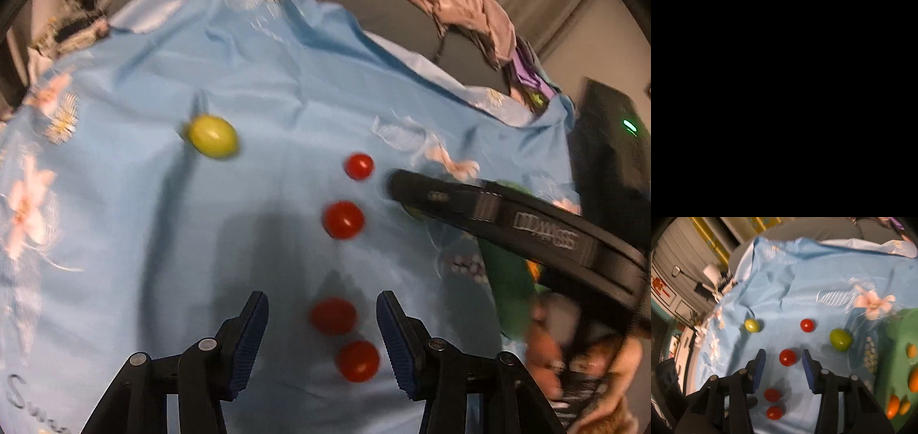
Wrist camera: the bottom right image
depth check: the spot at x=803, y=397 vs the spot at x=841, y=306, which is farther The spot at x=841, y=306.
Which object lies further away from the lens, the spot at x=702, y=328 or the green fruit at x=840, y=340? The spot at x=702, y=328.
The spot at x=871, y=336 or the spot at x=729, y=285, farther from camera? The spot at x=729, y=285.
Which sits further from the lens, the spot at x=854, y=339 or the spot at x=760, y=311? The spot at x=760, y=311.
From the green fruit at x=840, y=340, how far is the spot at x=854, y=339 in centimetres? 3.2 cm.
